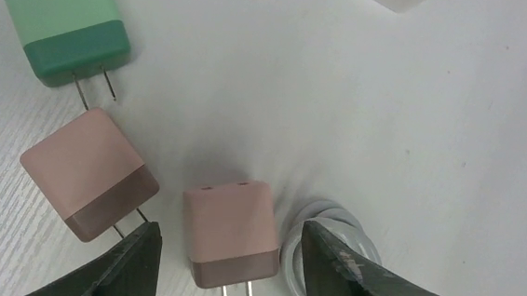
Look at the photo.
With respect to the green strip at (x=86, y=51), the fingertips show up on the right side of the frame.
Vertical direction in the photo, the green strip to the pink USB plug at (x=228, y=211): down.
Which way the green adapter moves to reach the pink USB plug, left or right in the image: right.
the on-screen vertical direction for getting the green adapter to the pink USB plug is down
